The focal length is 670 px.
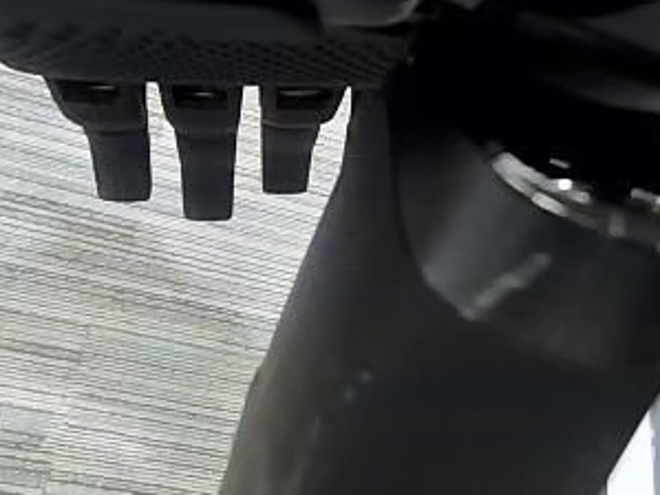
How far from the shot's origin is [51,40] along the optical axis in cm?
7.3

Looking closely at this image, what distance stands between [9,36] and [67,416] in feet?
1.84

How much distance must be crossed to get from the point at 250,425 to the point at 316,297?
0.02m

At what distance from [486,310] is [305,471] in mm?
29

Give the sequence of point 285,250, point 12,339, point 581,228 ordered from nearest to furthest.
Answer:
point 581,228
point 12,339
point 285,250

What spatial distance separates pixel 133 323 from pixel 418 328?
583 mm

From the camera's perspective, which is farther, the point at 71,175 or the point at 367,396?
the point at 71,175

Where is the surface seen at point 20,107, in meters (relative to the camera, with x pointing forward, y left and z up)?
(0.618, 0.295, 0.134)

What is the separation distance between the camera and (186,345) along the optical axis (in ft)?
2.05

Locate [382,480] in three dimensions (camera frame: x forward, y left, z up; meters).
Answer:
(0.071, -0.005, -0.023)

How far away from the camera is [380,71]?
0.250 feet

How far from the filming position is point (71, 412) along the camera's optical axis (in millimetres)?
576

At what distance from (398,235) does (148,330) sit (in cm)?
58.4

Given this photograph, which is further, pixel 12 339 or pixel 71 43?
pixel 12 339

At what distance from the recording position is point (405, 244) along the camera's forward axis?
6.2 centimetres

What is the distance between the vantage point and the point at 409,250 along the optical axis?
6.2cm

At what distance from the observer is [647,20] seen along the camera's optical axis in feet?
0.20

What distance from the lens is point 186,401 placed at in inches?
24.14

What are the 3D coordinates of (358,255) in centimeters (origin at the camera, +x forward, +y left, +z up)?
(6.6, -0.3, -0.1)

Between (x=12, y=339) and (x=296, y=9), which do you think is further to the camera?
(x=12, y=339)

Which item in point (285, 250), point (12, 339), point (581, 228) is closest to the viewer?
point (581, 228)

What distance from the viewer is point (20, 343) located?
0.57 meters

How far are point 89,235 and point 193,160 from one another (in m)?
0.45
